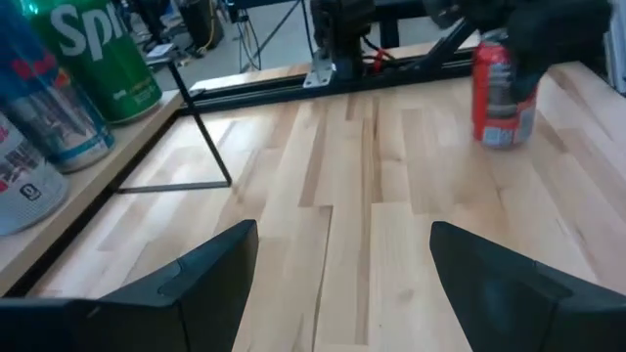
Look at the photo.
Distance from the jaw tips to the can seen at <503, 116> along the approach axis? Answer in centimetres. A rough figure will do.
26 centimetres
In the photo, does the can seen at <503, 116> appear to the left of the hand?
nope
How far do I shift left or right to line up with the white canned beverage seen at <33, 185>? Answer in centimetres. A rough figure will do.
20 centimetres to the left
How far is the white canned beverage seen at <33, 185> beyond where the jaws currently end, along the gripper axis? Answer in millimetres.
98 millimetres
